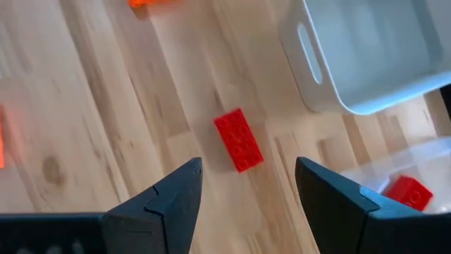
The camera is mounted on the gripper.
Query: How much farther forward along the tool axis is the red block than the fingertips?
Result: 12.1 cm.
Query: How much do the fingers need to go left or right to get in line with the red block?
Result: 19.3 cm to the right.
